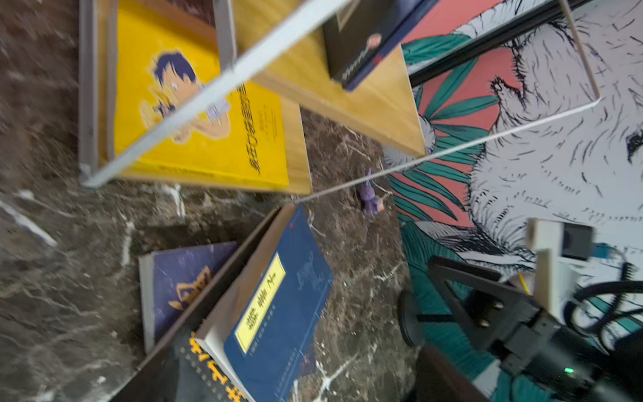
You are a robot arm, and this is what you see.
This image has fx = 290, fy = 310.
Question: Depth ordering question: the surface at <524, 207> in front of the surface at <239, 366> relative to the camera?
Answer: no

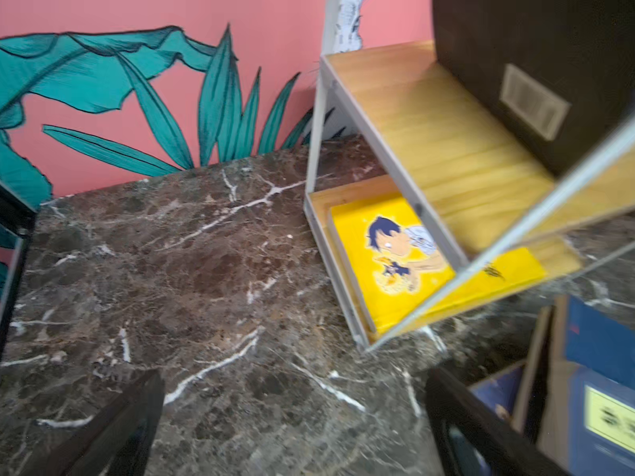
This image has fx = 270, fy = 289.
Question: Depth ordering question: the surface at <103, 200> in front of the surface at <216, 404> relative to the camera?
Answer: no

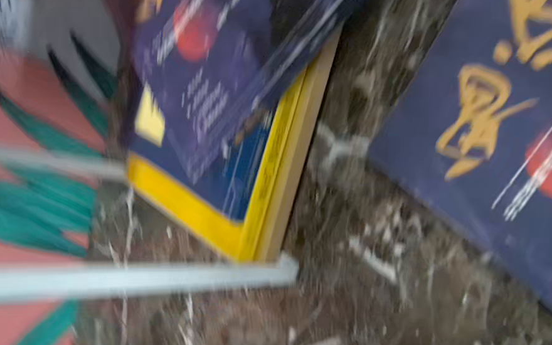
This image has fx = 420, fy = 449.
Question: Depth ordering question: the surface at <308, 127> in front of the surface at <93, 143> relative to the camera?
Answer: yes

